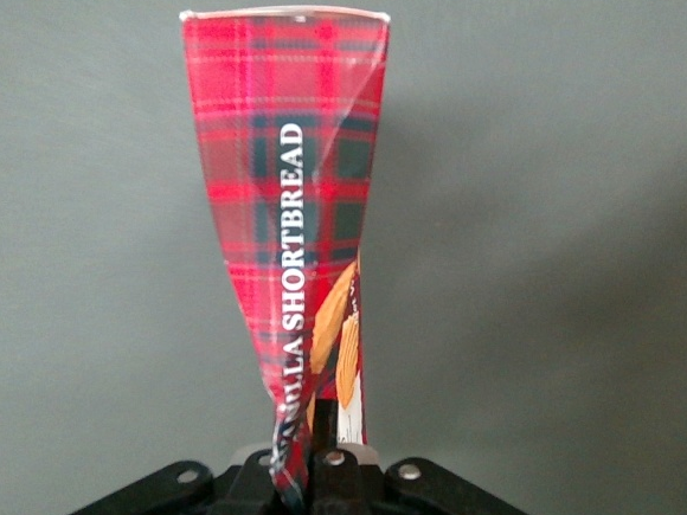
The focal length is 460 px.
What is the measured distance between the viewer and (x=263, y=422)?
288 mm

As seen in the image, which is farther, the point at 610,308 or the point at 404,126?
the point at 610,308

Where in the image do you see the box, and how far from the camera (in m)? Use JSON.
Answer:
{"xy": [299, 206], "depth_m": 0.089}

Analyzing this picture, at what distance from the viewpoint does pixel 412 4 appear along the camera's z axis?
231 mm

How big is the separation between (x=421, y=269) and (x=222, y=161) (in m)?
0.19

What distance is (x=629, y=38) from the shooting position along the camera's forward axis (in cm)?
23.8

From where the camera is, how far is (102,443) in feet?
0.94

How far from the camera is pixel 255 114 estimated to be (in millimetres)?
87

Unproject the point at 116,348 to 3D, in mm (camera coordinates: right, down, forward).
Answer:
(-136, 55, 272)

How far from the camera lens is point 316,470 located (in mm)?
110

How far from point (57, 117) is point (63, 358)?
5.46 inches

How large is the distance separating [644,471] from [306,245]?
0.34 metres

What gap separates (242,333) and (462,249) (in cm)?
13.8

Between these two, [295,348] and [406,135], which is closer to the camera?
[295,348]

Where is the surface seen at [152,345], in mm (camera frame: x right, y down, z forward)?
(-114, 52, 272)

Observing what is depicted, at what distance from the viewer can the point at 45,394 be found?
0.913 feet

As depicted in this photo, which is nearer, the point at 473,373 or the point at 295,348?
the point at 295,348

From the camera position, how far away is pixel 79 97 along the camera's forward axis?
0.776ft
